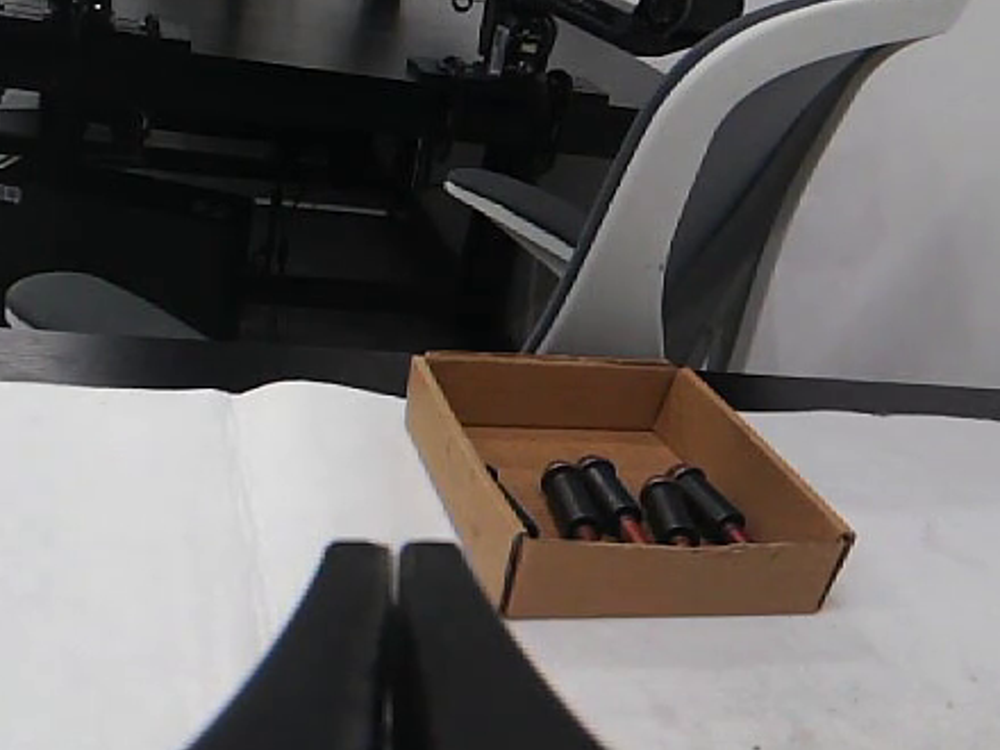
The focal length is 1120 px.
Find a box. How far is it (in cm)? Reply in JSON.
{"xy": [514, 414], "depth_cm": 58.6}
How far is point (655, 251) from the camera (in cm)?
65.5
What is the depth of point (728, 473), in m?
0.547
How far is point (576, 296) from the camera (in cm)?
66.7
